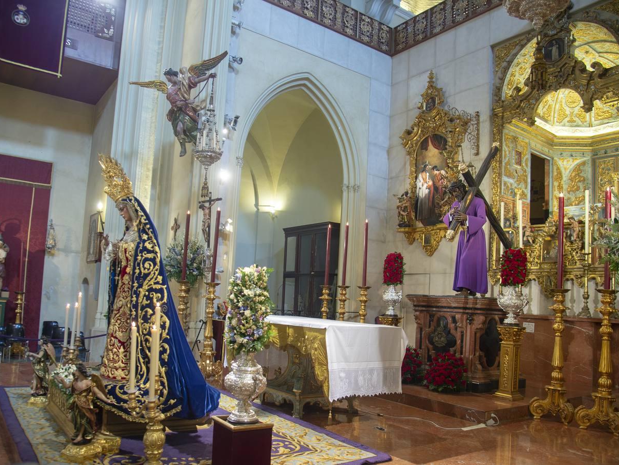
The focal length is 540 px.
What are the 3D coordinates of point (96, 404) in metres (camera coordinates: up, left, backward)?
(-1.26, 1.57, -3.90)

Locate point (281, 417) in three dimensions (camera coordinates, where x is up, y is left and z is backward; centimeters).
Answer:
(-182, 28, -527)

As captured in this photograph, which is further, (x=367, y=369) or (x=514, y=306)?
(x=514, y=306)

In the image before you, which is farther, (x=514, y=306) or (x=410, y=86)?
(x=410, y=86)

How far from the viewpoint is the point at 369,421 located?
18.4ft

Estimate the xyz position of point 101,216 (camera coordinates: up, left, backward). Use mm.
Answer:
(357, 4578, -11669)

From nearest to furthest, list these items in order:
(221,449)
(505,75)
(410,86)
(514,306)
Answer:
(221,449) → (514,306) → (505,75) → (410,86)

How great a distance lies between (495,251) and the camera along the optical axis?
9505 millimetres

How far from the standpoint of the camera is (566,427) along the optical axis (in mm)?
5694

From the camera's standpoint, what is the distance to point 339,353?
4.97 m

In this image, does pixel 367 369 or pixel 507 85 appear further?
pixel 507 85

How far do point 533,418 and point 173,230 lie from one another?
20.3 feet

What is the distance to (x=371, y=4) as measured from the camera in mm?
13896

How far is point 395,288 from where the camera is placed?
746 centimetres

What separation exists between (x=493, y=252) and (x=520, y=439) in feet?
16.0

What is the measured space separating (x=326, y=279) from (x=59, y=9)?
28.3ft

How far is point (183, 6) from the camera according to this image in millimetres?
10565

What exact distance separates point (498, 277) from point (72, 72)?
33.6 ft

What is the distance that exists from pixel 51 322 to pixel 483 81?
10557mm

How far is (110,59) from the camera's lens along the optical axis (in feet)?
39.2

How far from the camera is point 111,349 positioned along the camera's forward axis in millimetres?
4345

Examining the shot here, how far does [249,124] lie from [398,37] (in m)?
4.50

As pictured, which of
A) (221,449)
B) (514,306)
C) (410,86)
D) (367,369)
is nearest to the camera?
(221,449)
